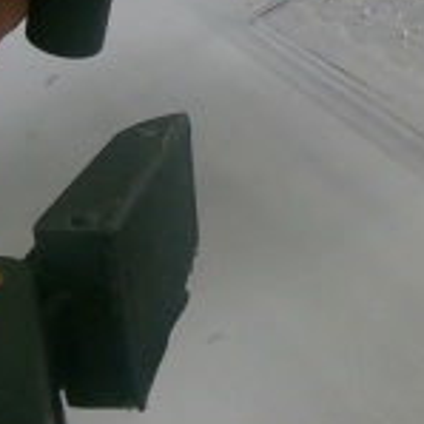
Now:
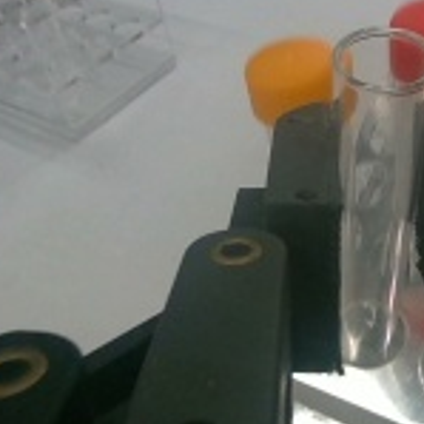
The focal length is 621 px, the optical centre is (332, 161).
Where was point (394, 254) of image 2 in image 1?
moved
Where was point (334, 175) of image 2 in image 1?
moved
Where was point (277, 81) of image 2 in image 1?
moved
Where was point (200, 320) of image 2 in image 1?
on the gripper
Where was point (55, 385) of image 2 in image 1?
on the gripper
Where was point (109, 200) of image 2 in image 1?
out of view
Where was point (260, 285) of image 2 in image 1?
on the gripper
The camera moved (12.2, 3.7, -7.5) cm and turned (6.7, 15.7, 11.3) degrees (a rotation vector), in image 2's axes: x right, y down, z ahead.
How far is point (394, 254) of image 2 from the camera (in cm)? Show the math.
In image 1: it moved, so can't triangulate
Estimated depth ~ 9.9 cm
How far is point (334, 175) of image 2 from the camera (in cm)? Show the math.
In image 1: it moved, so can't triangulate
Estimated depth ~ 8.6 cm
